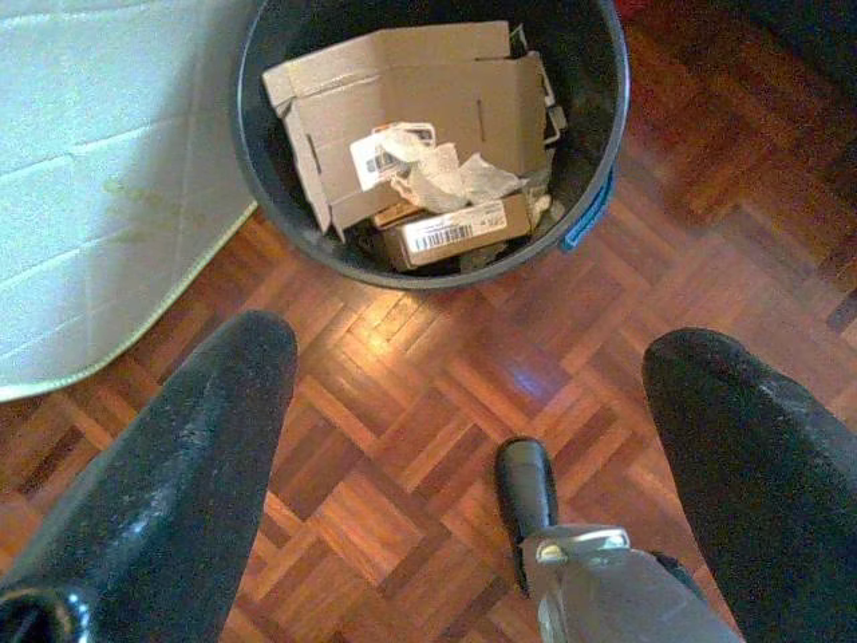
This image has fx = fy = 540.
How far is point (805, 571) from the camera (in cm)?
6.3
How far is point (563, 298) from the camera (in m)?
0.674
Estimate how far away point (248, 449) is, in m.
0.077
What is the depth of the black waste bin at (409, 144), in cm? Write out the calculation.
Physical size ≈ 29.8 cm
Edge pixels: (236, 144), (619, 144)
Apparent size = 619 − 236 = 383 px
Depth = focal length × physical size / apparent size = 540 × 29.8 / 383 = 42.0 cm
